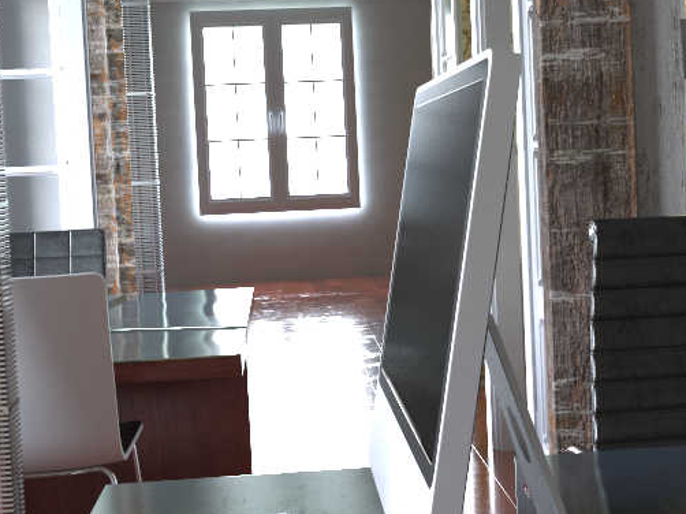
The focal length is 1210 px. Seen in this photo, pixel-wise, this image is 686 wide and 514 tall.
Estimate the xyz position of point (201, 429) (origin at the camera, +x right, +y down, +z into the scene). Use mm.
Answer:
(-414, 507, 3595)

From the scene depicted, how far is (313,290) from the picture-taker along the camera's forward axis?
36.0ft

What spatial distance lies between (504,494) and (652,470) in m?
2.63

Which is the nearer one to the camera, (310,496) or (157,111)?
(310,496)

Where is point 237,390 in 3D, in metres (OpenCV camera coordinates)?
(-0.31, 0.39, 3.57)

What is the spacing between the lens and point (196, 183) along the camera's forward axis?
12.0 m

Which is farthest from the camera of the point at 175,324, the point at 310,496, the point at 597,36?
the point at 175,324

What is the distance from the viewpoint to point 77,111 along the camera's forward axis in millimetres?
5421

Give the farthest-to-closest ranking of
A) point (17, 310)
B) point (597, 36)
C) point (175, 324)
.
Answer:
1. point (175, 324)
2. point (17, 310)
3. point (597, 36)

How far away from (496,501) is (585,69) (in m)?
2.07

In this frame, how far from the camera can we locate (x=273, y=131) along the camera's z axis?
11879mm

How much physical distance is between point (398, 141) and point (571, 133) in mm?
9811

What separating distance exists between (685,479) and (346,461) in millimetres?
3245

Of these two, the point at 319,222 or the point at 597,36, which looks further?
the point at 319,222

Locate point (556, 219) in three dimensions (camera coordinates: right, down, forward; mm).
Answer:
(414, -73, 2325)

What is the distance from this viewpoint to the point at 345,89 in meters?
11.9

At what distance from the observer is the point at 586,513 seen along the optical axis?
1.36 m

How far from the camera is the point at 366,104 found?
39.5 feet

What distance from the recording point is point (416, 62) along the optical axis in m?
12.0

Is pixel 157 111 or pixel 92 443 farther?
pixel 157 111

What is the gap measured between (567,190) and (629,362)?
438mm

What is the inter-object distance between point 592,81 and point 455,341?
1541 mm

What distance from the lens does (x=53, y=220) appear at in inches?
229
